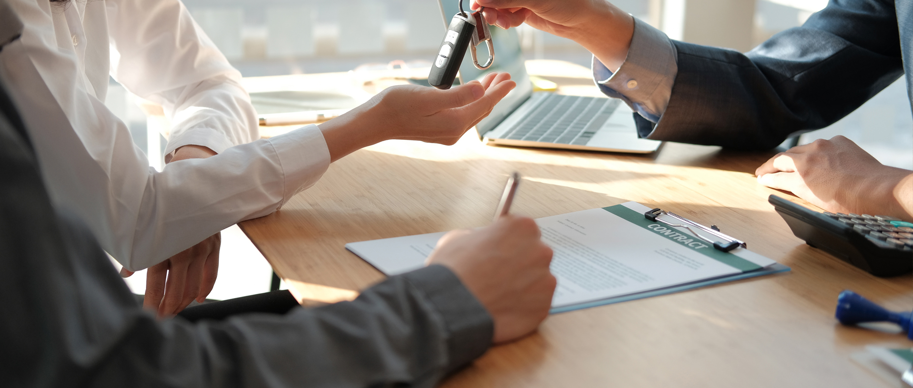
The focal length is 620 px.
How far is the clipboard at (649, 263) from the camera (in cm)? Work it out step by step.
Endpoints: (549, 311), (789, 268)
True size ≈ 23.4 cm
Size in pixels = √((789 - 549)² + (311 - 268)²) = 244 px
Distance = focal length × true size / size in pixels = 620 × 23.4 / 244 = 59.5 cm
